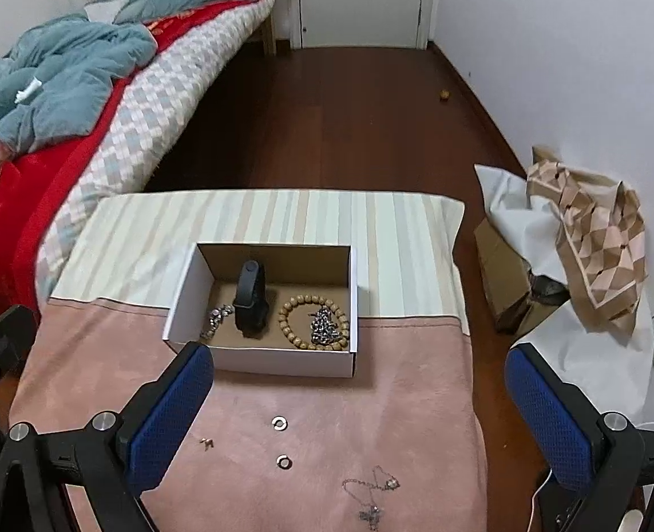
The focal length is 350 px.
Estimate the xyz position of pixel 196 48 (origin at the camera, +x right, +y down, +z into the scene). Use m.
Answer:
(-0.427, -0.668, 0.899)

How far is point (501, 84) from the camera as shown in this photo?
1.136 meters

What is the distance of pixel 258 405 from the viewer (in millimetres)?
325

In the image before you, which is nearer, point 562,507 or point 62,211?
point 62,211

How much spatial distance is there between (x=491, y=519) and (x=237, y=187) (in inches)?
47.05

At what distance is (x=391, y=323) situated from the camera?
373 mm

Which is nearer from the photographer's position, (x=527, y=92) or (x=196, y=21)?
(x=527, y=92)

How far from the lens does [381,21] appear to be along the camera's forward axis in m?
1.831

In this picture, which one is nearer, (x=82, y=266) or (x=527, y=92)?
(x=82, y=266)

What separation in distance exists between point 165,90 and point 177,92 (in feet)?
0.105

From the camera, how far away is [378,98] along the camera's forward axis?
152.1 centimetres

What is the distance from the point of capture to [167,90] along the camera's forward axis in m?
0.729

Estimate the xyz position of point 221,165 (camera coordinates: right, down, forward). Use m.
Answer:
(-0.397, -0.366, 1.237)

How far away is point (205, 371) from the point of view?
10.2 centimetres

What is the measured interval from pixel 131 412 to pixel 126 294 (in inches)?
15.33

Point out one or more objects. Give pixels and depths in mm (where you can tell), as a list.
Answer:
- thin necklace (371, 515)
- open white cardboard box (281, 362): 311 mm
- tiny earring (206, 441): 301 mm
- black wristband (251, 299): 344 mm
- pink cloth (390, 400): 323 mm
- wooden bead bracelet (298, 322)

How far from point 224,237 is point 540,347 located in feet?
2.150

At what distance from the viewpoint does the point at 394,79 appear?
1.649 meters
